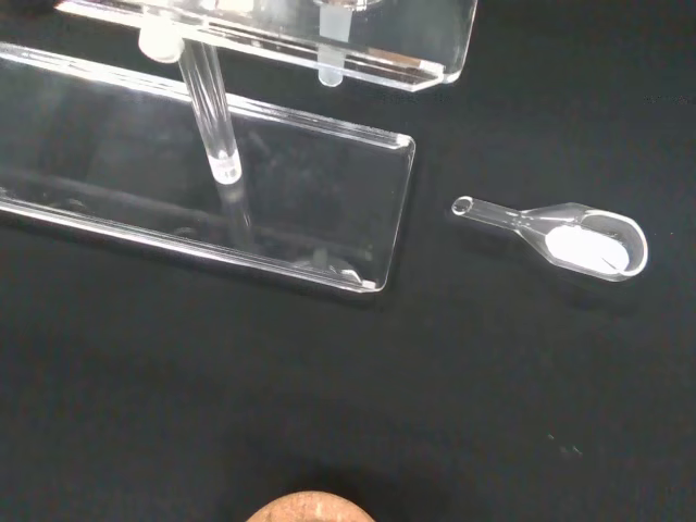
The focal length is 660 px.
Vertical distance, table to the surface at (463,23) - 18.3 cm
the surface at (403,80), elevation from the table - 17.8 cm
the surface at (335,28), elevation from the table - 18.2 cm
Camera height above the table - 34.3 cm
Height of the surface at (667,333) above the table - 0.0 cm
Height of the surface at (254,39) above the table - 17.9 cm
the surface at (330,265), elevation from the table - 0.0 cm
